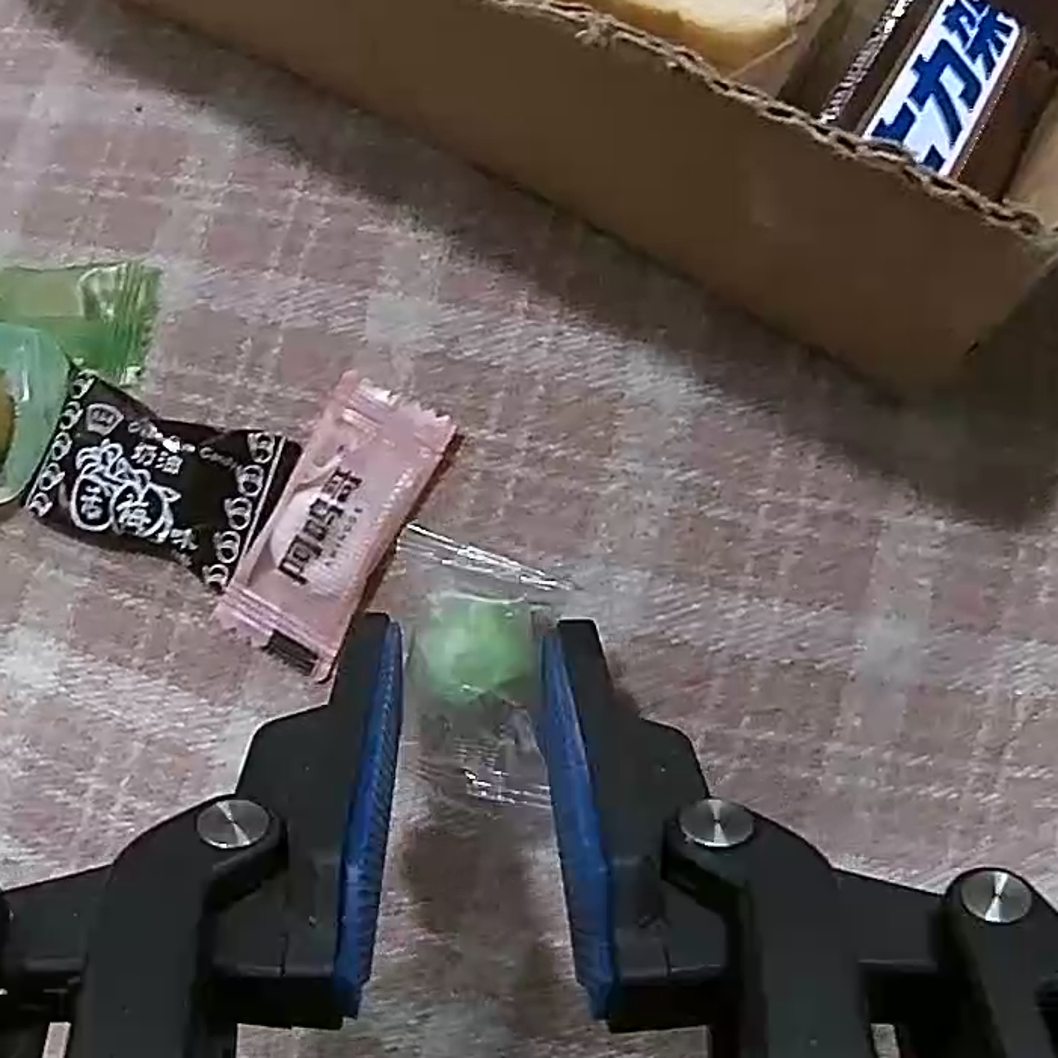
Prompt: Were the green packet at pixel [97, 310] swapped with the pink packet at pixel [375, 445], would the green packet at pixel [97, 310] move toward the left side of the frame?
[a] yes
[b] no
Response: b

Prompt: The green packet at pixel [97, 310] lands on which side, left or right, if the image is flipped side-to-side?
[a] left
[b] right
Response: b

